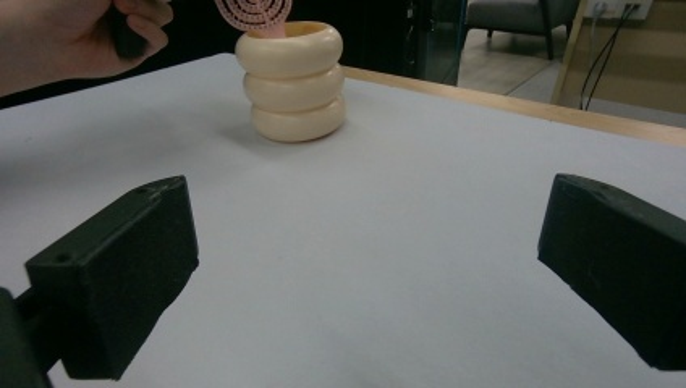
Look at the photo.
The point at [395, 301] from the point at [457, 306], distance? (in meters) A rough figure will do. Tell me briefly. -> Estimated: 0.03 metres.
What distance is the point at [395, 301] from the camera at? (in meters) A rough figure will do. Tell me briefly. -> Roughly 0.19 metres.
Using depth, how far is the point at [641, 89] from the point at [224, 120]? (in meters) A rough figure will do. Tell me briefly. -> Looks like 1.42 metres.
